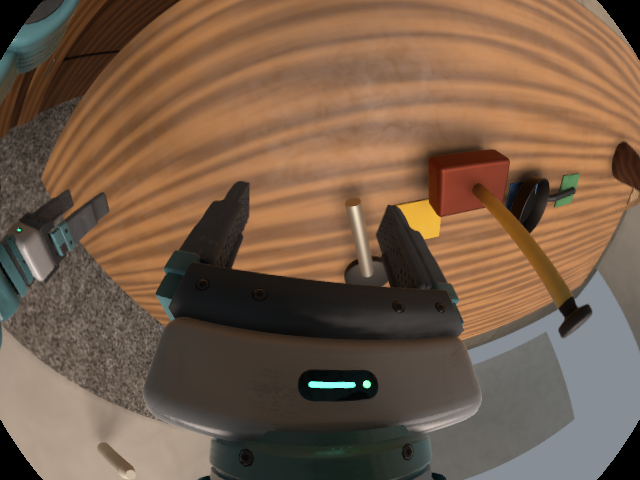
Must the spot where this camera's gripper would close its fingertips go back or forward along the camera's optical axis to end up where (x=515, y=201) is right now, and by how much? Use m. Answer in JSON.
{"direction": "forward", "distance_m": 0.172}

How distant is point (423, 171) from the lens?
1.117 ft

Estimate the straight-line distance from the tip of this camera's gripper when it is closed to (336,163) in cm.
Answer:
21.4

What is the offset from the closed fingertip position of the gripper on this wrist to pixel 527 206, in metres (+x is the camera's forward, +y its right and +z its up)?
(0.198, 0.487, 0.057)

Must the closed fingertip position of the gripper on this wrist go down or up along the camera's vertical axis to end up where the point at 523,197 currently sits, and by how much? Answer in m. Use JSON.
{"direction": "up", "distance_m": 0.063}

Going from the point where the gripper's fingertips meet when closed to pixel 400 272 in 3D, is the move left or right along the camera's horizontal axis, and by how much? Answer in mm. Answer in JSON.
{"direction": "right", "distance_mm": 47}

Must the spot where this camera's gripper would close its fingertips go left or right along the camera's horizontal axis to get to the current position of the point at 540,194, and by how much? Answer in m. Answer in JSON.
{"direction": "right", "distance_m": 0.527}

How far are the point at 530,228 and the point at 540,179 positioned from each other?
0.470 ft

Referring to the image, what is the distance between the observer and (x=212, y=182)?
35.7cm

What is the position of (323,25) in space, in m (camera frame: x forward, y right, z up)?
(0.197, 0.005, 0.287)

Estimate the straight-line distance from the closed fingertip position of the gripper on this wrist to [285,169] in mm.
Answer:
222

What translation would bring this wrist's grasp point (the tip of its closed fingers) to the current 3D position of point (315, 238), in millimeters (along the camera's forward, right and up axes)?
(290, -7, -18)

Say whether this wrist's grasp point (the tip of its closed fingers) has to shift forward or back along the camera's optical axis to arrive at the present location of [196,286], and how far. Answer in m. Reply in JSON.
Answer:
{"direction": "back", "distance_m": 0.095}

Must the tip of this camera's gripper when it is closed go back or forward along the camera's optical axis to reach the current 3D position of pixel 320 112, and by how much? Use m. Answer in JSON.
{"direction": "forward", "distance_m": 0.133}

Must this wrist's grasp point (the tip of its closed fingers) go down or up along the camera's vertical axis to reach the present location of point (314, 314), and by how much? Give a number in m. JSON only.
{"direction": "down", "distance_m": 0.042}

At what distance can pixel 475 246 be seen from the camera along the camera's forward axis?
0.45 metres

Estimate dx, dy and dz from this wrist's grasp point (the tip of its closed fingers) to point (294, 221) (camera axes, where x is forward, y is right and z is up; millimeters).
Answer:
(263, -46, 14)

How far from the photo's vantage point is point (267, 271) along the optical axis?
20.08 inches

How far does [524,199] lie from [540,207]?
0.14 meters

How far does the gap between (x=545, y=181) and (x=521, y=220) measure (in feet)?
0.38
